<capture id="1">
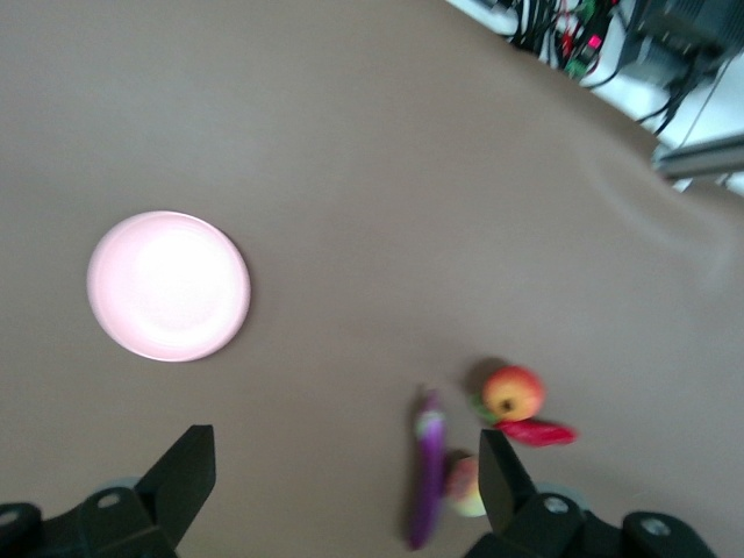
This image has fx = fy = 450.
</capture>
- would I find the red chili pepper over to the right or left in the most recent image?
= right
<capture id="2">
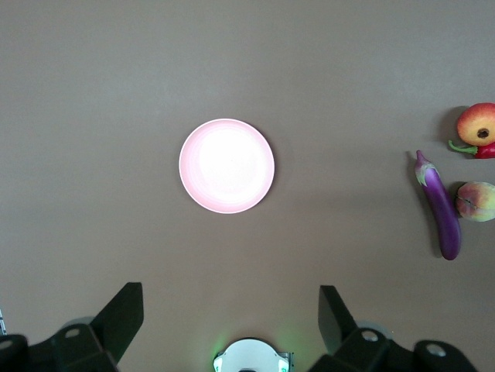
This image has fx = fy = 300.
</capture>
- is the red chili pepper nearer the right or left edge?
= right
